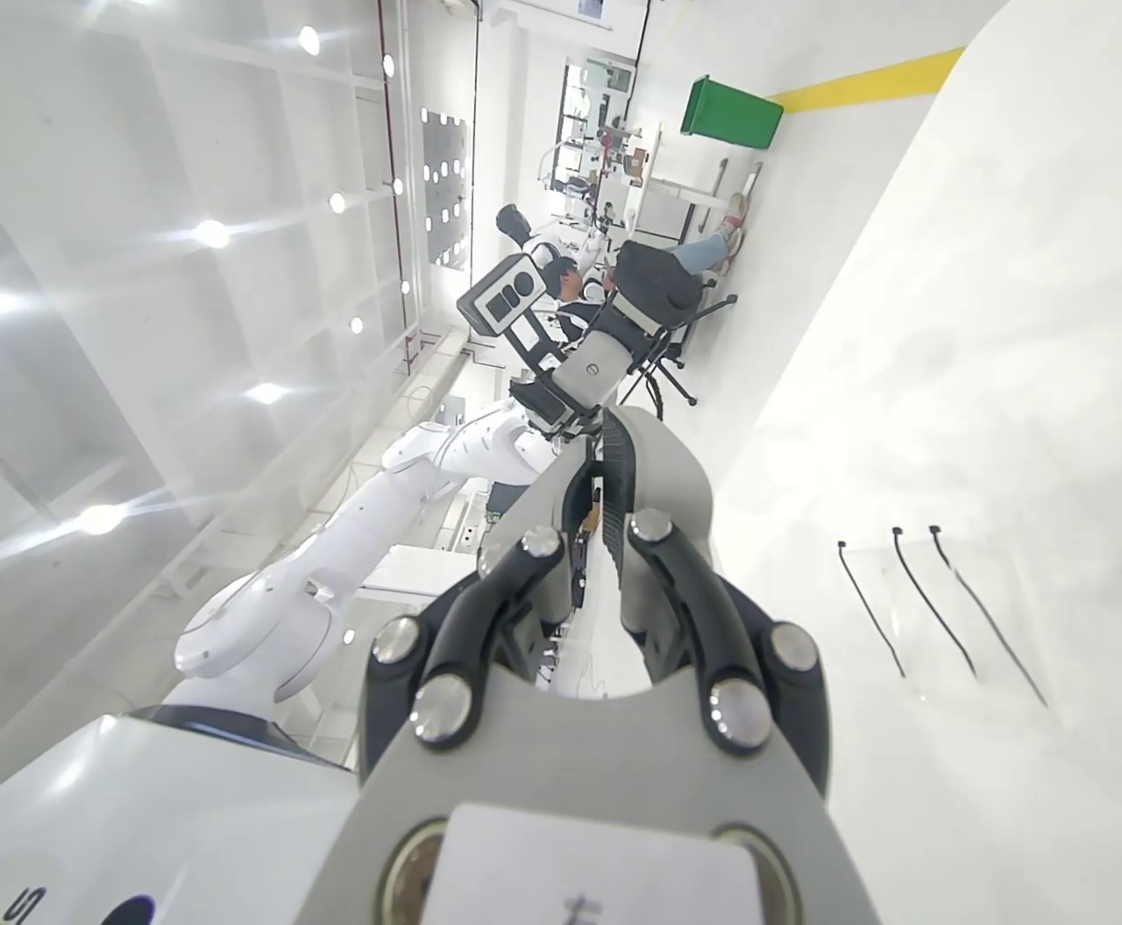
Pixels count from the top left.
In the comparison between the small white label at (x=508, y=865) and the green bin at (x=726, y=114), the closer to the camera is the small white label.
The length of the green bin at (x=726, y=114) is about forty-nine centimetres.
The straight-line distance between the small white label at (x=508, y=865) and the green bin at (x=726, y=114) is two hundred seventy-three centimetres.
